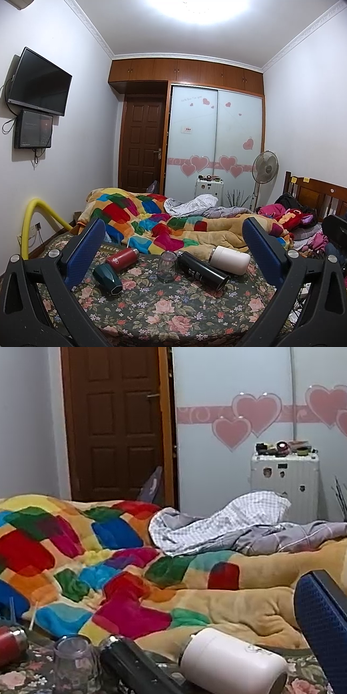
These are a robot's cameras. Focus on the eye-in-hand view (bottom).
Report the depth value at the spot at pixel (288, 494). In feet, please. Number only.
6.7
Report the depth value at the spot at pixel (36, 465). In feet, please. Number only.
9.3
Report the depth value at the spot at pixel (41, 443). In feet, please. Number only.
9.5
Report the depth value at the spot at pixel (106, 375). In feet, please. Number only.
9.5
